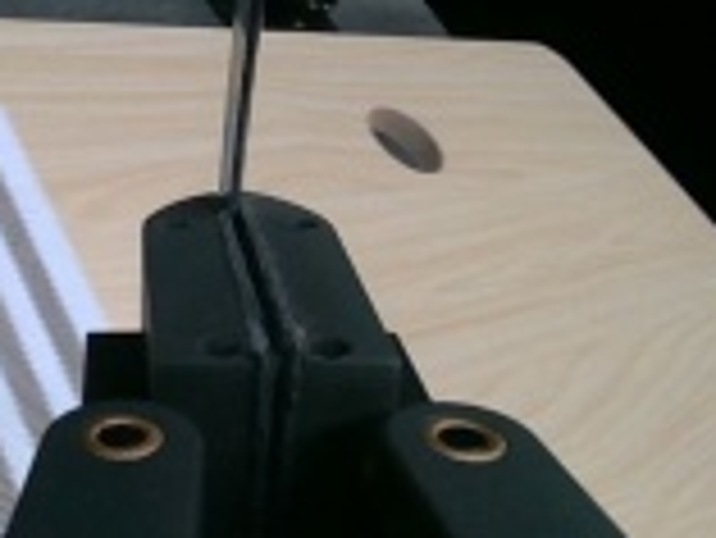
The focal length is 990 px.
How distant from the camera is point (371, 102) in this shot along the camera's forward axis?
0.570 m

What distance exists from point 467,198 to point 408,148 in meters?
0.042

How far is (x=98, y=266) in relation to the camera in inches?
14.55

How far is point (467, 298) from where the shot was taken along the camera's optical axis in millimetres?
501

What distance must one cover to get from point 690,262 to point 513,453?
62.1cm

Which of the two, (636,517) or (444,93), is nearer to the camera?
(636,517)

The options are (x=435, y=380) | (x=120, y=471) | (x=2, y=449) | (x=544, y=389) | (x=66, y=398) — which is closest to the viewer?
(x=120, y=471)

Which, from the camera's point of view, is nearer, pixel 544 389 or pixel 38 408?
pixel 38 408

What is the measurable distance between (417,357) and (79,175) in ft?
0.548

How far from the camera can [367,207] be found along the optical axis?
0.499 metres

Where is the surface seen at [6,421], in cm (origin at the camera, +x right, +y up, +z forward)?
(-11.2, -5.0, 30.6)

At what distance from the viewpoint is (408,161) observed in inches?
21.73

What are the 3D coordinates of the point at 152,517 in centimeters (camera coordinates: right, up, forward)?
(-1.3, -1.6, 6.2)

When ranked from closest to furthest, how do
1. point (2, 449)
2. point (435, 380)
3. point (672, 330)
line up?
point (2, 449), point (435, 380), point (672, 330)

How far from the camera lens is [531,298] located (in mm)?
535

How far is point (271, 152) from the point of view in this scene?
1.584 feet

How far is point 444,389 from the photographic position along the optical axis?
0.448 metres

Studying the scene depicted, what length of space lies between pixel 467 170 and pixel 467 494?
0.518 metres

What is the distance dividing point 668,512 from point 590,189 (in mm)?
228

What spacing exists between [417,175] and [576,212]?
0.399 ft

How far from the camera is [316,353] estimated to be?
0.083 m

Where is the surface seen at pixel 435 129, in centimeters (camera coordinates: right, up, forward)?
(4.2, 8.1, 59.0)

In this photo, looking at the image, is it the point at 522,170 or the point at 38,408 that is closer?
the point at 38,408
